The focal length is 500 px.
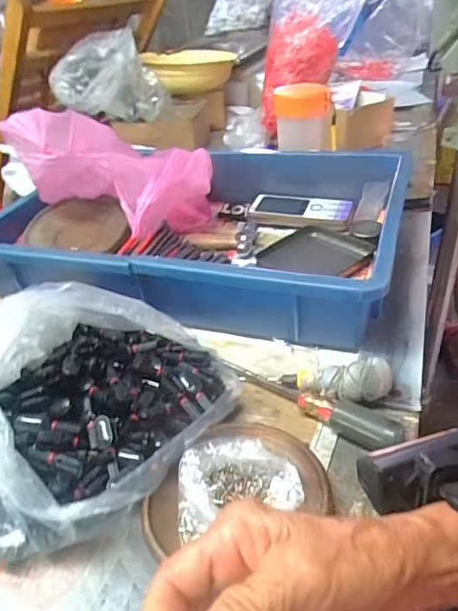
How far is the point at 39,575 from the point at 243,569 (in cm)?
16.1

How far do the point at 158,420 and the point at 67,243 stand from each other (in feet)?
0.834

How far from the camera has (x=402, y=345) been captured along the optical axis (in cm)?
41.6

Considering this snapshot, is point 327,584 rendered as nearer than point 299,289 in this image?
Yes

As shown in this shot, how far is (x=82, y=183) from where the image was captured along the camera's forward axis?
52.8cm

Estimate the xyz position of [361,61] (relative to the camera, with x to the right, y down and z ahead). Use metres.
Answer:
(0.325, -0.596, 1.240)

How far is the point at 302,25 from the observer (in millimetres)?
819

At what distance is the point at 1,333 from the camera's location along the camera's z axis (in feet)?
1.149

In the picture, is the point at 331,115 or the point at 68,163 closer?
the point at 68,163

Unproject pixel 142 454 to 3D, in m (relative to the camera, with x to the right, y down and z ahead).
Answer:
(-0.058, 0.100, 0.330)

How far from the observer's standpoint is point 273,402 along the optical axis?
390mm

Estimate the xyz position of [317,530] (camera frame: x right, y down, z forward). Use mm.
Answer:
(37, 94, 204)

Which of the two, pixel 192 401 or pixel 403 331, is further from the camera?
pixel 403 331

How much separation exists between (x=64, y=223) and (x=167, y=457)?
1.042 ft

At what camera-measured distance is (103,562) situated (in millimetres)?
298

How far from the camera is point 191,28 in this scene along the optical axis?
142.7 cm

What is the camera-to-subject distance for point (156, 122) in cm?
83.4

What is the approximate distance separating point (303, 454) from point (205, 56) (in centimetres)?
97.2

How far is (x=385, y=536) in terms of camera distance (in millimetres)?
209

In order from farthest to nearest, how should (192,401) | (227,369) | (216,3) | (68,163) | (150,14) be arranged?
(216,3) > (150,14) > (68,163) > (227,369) > (192,401)

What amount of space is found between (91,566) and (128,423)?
0.302 feet

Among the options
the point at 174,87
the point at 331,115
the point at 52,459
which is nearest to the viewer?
the point at 52,459

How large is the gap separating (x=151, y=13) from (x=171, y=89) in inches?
17.63
